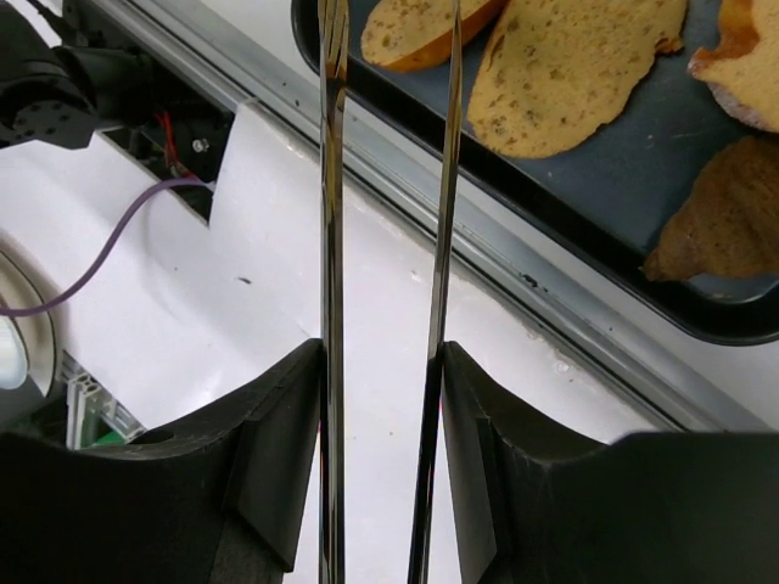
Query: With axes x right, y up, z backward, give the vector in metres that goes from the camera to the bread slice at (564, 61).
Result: (0.080, 0.111, -0.232)
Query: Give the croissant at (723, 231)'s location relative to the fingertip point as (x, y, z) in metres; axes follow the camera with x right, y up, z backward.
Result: (0.154, 0.045, -0.067)
